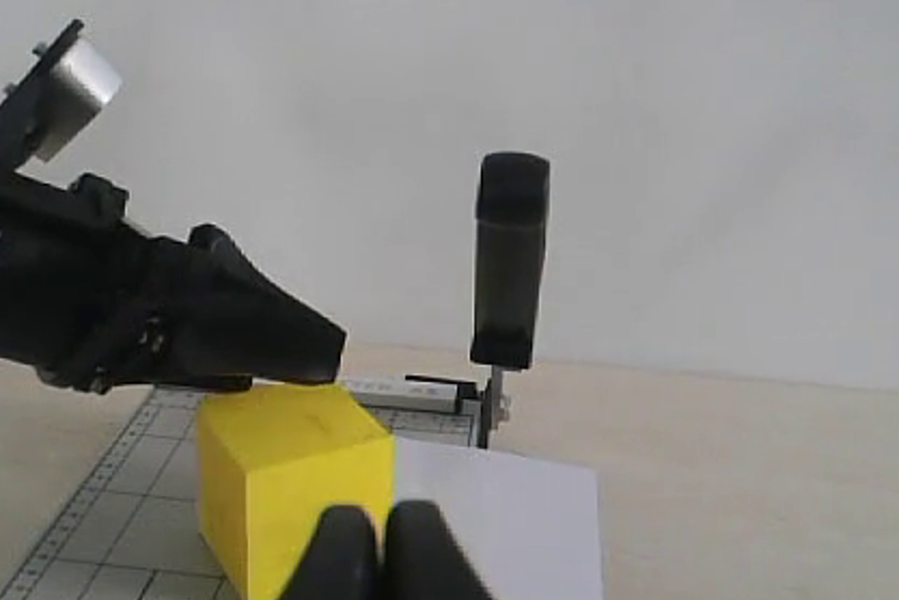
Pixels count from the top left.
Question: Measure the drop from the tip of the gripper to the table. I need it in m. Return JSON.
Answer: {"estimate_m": 0.230}

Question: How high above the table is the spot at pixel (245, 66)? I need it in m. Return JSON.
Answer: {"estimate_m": 0.183}

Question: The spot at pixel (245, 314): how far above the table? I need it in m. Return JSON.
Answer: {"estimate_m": 0.151}

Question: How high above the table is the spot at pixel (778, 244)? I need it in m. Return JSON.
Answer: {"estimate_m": 0.092}

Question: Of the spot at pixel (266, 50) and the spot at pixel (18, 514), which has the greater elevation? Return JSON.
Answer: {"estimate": "spot at pixel (266, 50)"}

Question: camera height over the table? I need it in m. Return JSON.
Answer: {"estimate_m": 0.305}

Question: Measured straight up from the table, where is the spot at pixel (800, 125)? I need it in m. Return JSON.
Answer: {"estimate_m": 0.166}

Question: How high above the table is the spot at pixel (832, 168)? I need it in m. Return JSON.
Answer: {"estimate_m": 0.141}

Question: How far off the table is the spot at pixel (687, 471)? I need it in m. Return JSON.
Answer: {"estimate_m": 0.000}

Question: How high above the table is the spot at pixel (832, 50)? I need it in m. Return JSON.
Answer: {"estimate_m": 0.210}

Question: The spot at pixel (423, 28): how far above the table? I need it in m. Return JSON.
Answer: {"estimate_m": 0.212}

